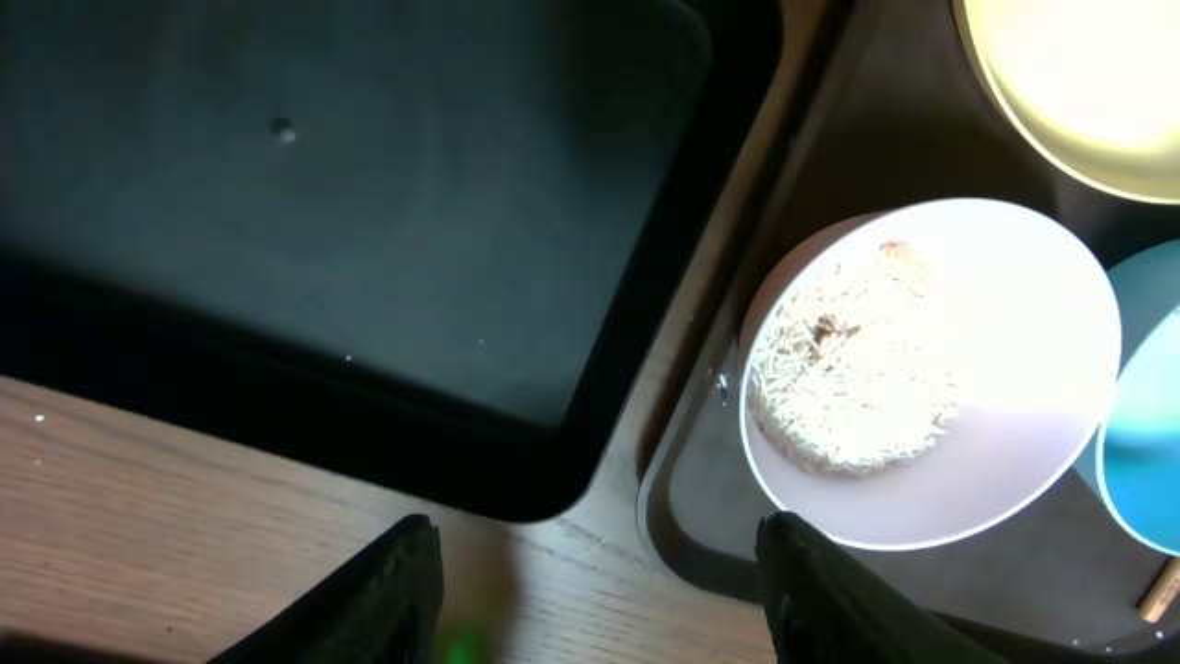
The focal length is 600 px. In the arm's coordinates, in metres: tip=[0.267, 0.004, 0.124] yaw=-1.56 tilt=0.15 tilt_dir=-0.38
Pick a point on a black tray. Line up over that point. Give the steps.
Black tray: at (365, 296)
Spot straight below the gripper: (571, 311)
Offset right in the image ≈ -0.075 m
Offset up in the image ≈ 0.006 m
Image right, in the arm's axes = (cos(yaw), sin(yaw)) = (cos(-1.56), sin(-1.56)) = (0.011, -1.000)
Image up, in the arm's axes = (-sin(yaw), cos(yaw)) = (1.000, 0.011)
Move = offset right × image right + offset up × image up = -0.075 × (0.011, -1.000) + 0.006 × (1.000, 0.011) = (0.005, 0.075) m
New position = tip + move = (0.267, 0.004) + (0.005, 0.075) = (0.272, 0.079) m
Distance to move = √(0.005² + 0.075²) = 0.075 m
Lined up to begin with (within 0.02 m)? 0.075 ≥ 0.02, so no
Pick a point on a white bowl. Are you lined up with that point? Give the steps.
White bowl: at (1029, 297)
Spot straight below the gripper: (571, 311)
Offset right in the image ≈ 0.156 m
Offset up in the image ≈ 0.011 m
Image right, in the arm's axes = (cos(yaw), sin(yaw)) = (cos(-1.56), sin(-1.56)) = (0.011, -1.000)
Image up, in the arm's axes = (-sin(yaw), cos(yaw)) = (1.000, 0.011)
Move = offset right × image right + offset up × image up = 0.156 × (0.011, -1.000) + 0.011 × (1.000, 0.011) = (0.013, -0.156) m
New position = tip + move = (0.267, 0.004) + (0.013, -0.156) = (0.280, -0.152) m
Distance to move = √(0.013² + (-0.156)²) = 0.157 m
Lined up (within 0.02 m)? 0.157 ≥ 0.02, so no
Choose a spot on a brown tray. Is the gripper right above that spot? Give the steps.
Brown tray: at (908, 139)
Spot straight below the gripper: (571, 311)
Offset right in the image ≈ 0.117 m
Offset up in the image ≈ 0.063 m
Image right, in the arm's axes = (cos(yaw), sin(yaw)) = (cos(-1.56), sin(-1.56)) = (0.011, -1.000)
Image up, in the arm's axes = (-sin(yaw), cos(yaw)) = (1.000, 0.011)
Move = offset right × image right + offset up × image up = 0.117 × (0.011, -1.000) + 0.063 × (1.000, 0.011) = (0.064, -0.116) m
New position = tip + move = (0.267, 0.004) + (0.064, -0.116) = (0.331, -0.112) m
Distance to move = √(0.064² + (-0.116)²) = 0.132 m
Lined up (within 0.02 m)? 0.132 ≥ 0.02, so no
